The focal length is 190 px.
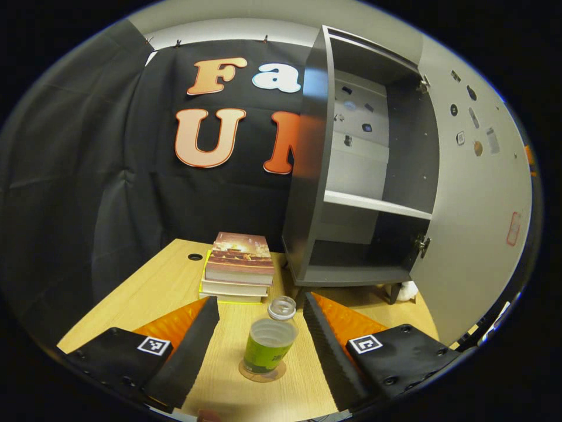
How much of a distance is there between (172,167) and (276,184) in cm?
49.5

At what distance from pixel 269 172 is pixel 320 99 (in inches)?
17.36

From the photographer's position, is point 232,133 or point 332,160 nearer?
point 332,160

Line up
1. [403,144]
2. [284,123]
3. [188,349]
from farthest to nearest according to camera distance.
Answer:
1. [284,123]
2. [403,144]
3. [188,349]

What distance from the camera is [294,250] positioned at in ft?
1.571

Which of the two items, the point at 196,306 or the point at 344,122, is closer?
the point at 196,306

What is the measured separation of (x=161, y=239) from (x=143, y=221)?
158 millimetres

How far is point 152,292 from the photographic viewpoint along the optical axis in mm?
376

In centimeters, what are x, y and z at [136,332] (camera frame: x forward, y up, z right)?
(6.0, -8.0, -7.9)

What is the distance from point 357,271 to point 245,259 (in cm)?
30.0

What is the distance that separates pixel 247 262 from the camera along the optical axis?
0.445 meters

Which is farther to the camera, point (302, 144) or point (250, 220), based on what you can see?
point (250, 220)

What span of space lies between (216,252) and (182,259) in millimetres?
248

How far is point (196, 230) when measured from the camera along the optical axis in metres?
0.828

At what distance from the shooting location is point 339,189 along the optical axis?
657 millimetres

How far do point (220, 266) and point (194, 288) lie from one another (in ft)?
0.523

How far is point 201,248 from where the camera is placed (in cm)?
73.7

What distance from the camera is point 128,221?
0.689m

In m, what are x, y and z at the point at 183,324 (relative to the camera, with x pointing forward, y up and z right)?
(0.084, -0.081, -0.058)

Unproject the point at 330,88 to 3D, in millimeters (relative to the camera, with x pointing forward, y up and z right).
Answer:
(315, 300, 118)

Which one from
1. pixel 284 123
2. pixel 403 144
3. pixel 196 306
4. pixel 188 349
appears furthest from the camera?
pixel 284 123

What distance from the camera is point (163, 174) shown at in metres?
0.753

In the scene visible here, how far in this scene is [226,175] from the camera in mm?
767
